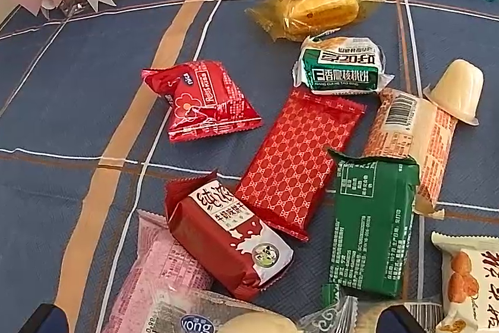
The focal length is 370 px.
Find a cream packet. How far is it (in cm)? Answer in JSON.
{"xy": [483, 301], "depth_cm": 15.1}
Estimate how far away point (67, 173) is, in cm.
29.7
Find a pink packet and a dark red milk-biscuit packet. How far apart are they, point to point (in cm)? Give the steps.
Pink packet: at (142, 313), depth ≈ 18.9 cm
Dark red milk-biscuit packet: at (228, 238), depth ≈ 19.0 cm
Gap in the image plane ≈ 6.2 cm
Depth gap = 19.0 - 18.9 = 0.1 cm
Distance = √(gap in the image plane² + depth gap²) = √(6.2² + 0.1²) = 6.2 cm
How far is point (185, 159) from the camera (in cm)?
27.1
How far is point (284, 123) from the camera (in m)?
0.257
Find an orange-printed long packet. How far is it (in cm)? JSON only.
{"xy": [418, 140], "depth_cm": 20.0}
